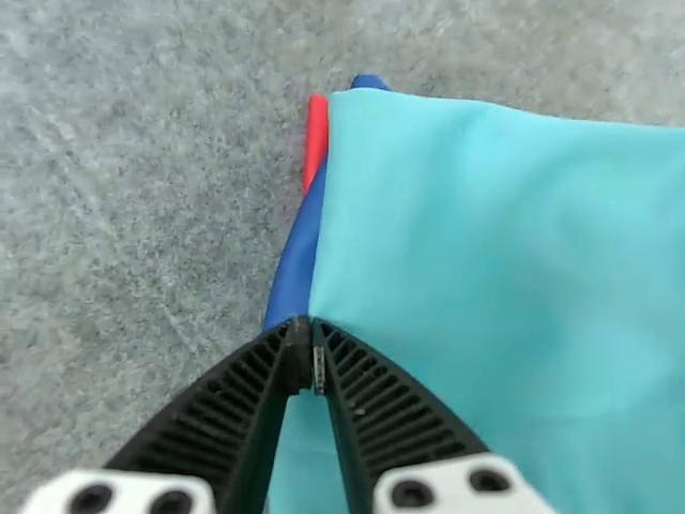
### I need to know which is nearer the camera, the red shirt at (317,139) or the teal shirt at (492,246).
The teal shirt sits closer.

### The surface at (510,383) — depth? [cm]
It's about 16.0cm away.

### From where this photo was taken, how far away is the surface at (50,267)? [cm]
The depth is 19.2cm.

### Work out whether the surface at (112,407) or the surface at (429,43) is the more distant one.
I think the surface at (429,43).

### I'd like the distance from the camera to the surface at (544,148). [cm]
Looks like 16.8cm.

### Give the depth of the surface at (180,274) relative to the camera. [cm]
Somewhere near 20.7cm.

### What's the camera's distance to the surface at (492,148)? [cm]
I'd estimate 16.8cm.

